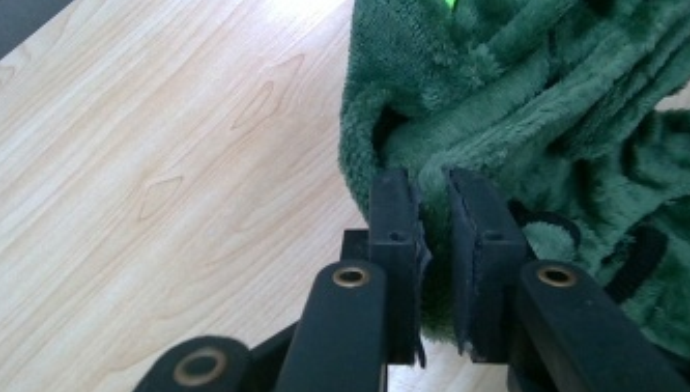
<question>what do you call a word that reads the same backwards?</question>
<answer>a palindrome</answer>
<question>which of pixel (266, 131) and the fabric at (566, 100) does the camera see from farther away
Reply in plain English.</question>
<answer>Pixel (266, 131), by depth.</answer>
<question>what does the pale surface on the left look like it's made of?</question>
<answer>It looks like light wood or a wood-grain laminate.</answer>
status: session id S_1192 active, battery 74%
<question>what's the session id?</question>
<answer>S_1192</answer>
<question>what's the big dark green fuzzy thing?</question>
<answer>a piece of plush fabric</answer>
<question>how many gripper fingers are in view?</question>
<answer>two</answer>
